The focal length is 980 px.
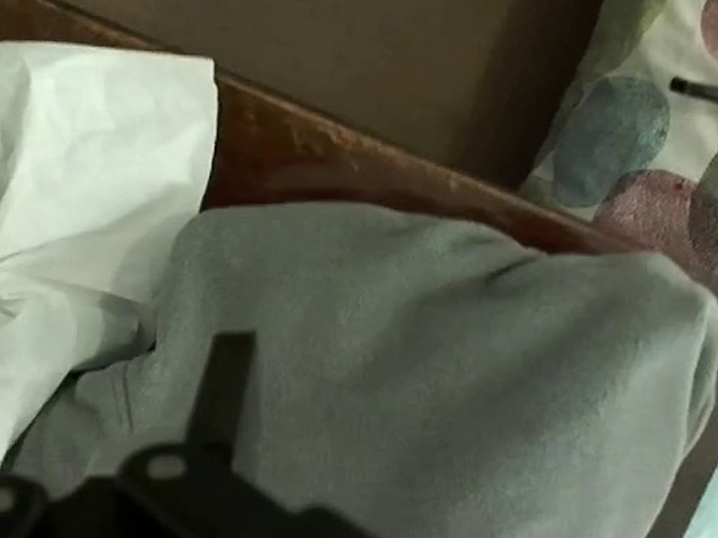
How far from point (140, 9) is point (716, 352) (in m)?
0.91

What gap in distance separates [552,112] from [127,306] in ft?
2.97

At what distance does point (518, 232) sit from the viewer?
1.443 feet

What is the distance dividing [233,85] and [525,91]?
85.6 centimetres

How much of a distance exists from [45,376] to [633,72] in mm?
763

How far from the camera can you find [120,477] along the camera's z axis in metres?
0.11

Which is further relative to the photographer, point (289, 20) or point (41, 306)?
point (289, 20)

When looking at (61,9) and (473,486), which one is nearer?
(473,486)

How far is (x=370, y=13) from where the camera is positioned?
117.1cm

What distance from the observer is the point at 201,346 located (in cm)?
36.9

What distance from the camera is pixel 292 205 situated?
1.328ft

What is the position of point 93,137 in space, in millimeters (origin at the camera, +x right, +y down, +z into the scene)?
(-109, -54, 398)

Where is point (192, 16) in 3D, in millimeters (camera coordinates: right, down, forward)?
(-197, -299, 1144)

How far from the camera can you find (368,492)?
1.160 feet

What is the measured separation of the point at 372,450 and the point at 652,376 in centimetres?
10.7

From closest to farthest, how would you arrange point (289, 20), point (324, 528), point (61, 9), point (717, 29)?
1. point (324, 528)
2. point (61, 9)
3. point (717, 29)
4. point (289, 20)

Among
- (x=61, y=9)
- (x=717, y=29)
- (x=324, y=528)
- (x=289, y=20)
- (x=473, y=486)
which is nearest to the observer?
(x=324, y=528)

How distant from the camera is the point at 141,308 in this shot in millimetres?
416

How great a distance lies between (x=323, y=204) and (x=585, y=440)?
0.462 feet

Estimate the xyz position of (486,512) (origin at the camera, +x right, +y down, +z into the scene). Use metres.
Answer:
(0.045, 0.086, 0.349)

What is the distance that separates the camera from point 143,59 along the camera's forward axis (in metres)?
0.40

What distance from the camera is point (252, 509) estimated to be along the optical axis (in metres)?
0.10
